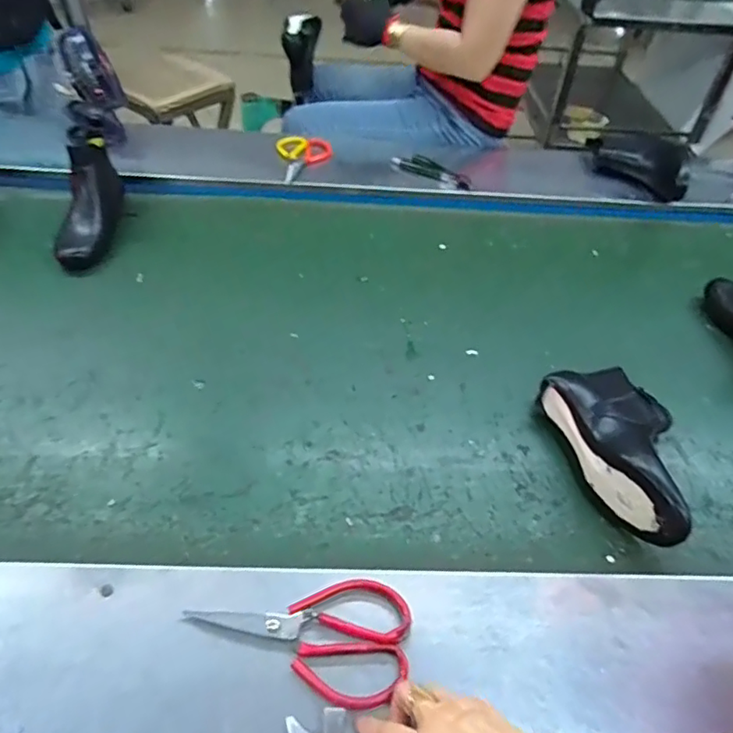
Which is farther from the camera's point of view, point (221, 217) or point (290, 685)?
point (221, 217)

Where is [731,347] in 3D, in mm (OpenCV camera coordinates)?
(555, -29, 851)

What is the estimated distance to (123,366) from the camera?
30.14 inches

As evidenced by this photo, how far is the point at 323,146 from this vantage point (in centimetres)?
119.7

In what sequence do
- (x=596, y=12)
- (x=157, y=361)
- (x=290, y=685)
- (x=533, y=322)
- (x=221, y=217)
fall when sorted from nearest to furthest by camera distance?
(x=290, y=685) < (x=157, y=361) < (x=533, y=322) < (x=221, y=217) < (x=596, y=12)

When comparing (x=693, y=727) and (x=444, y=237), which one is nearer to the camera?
(x=693, y=727)

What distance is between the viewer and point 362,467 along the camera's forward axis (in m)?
0.674

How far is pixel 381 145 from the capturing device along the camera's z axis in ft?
4.041

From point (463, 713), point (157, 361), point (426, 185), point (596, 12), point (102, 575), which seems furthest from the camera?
point (596, 12)

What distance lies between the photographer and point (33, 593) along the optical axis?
0.517 m

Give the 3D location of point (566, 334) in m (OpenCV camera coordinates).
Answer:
(0.295, -0.047, 0.825)

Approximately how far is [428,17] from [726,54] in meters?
0.927

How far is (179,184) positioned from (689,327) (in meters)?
0.952

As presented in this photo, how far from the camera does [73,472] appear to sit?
644 millimetres

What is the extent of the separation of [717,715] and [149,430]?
0.652 m

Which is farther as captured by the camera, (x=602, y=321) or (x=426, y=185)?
(x=426, y=185)

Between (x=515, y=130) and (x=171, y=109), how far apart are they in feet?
3.833

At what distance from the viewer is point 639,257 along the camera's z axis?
100.1cm

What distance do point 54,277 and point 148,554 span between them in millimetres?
531

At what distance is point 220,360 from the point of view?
76.7 cm

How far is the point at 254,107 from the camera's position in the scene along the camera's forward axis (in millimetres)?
1388

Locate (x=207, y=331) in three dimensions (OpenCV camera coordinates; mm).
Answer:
(-229, -50, 807)

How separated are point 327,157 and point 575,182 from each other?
561 millimetres
